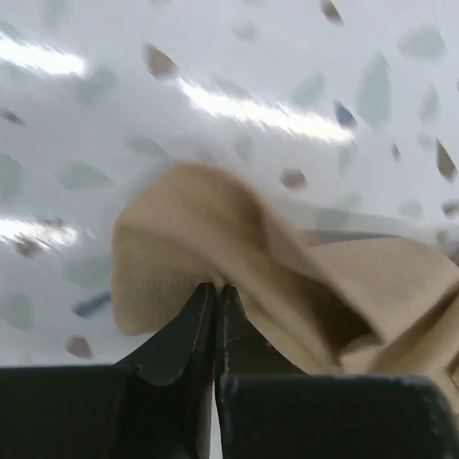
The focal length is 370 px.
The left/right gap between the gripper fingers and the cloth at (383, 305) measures 6.7 cm right.
